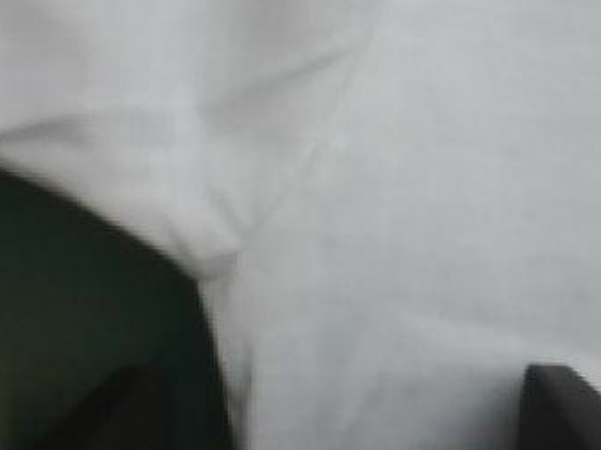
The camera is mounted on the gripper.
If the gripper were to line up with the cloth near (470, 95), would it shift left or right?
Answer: right
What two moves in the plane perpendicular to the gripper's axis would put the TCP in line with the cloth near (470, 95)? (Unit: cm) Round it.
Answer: right: 2cm; up: 4cm
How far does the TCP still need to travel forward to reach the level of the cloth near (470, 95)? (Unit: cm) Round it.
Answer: 2cm
